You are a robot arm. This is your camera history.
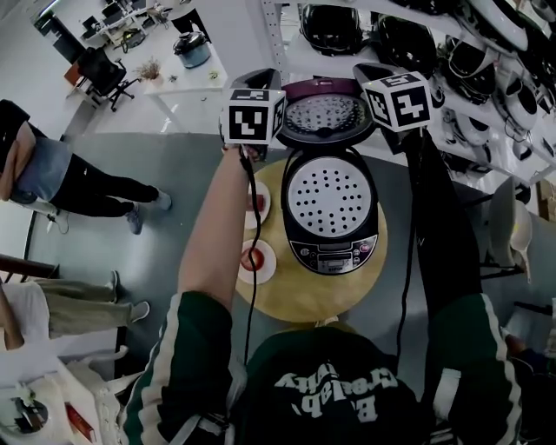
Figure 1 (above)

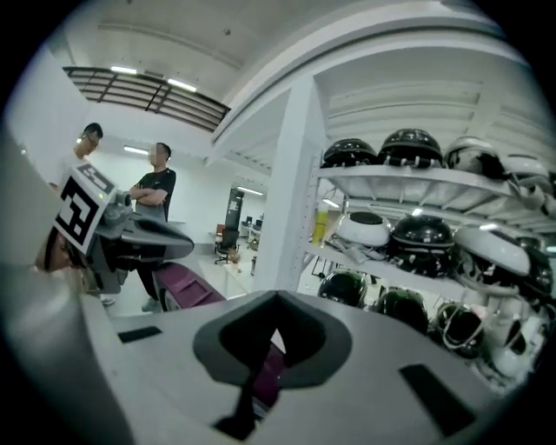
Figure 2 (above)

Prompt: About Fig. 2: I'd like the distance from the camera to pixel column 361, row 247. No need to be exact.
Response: 51 cm.

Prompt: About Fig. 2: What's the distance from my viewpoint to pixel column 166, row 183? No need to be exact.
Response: 89 cm.

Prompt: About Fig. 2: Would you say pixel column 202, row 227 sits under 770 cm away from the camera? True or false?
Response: True.

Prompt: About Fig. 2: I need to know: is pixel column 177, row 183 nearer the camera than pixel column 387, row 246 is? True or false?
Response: False.

